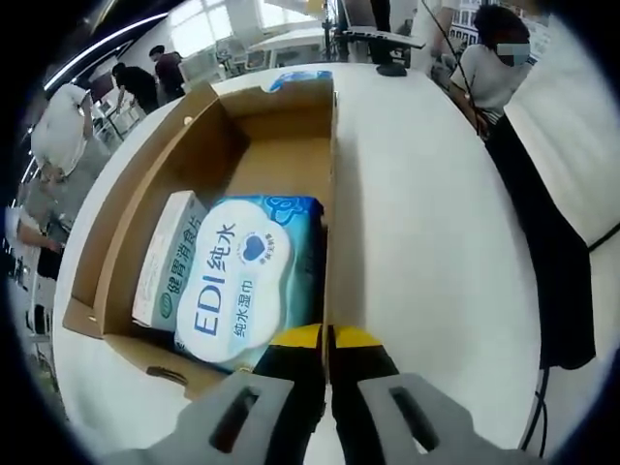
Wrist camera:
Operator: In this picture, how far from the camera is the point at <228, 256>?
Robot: The depth is 11.8 centimeters.
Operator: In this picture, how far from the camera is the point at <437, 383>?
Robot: The depth is 11.7 centimeters.
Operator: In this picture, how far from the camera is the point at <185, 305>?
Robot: The depth is 10.4 centimeters.
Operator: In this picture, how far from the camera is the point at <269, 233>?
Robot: The depth is 12.4 centimeters.
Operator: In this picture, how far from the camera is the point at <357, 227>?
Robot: The depth is 19.3 centimeters.
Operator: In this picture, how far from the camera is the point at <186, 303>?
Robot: The depth is 10.5 centimeters.
